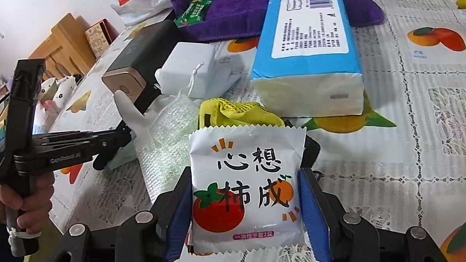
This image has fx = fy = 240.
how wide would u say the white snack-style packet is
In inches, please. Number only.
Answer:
1.9
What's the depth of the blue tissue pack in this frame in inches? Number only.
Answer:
6.7
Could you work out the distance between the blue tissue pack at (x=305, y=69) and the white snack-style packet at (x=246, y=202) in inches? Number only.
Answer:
4.3
